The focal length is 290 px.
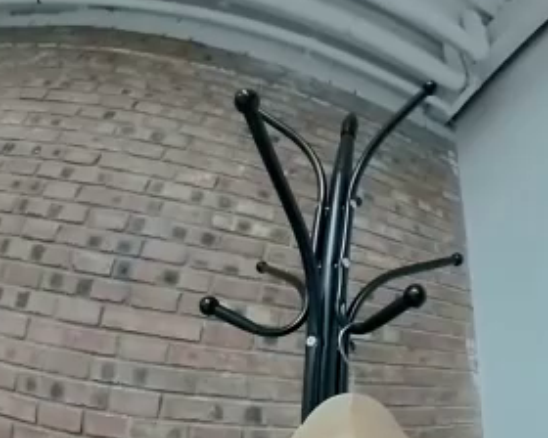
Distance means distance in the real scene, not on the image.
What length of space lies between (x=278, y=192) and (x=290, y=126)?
2.816ft

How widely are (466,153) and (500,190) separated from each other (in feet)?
1.165

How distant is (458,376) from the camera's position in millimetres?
664

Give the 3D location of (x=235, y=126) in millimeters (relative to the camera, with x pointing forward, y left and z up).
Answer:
(1056, 129, 296)

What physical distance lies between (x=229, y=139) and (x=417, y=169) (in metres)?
0.692

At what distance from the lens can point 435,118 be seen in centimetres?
136.1

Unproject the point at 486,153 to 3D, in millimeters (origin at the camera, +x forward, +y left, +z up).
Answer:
(1037, -805, 330)

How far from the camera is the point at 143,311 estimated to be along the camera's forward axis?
698 mm

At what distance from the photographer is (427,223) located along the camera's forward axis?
978 millimetres

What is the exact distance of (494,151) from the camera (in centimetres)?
99.1

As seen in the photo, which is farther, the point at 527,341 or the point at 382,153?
the point at 382,153

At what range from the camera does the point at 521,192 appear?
2.527 feet

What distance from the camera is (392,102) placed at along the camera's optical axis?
51.53 inches

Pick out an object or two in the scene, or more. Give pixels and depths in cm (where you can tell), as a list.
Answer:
- hanger [341,429]
- rack [337,253]: 35.3 cm

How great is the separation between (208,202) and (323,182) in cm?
50.7

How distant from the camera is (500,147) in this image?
960 mm

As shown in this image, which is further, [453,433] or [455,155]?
[455,155]

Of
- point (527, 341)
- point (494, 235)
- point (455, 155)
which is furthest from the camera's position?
point (455, 155)
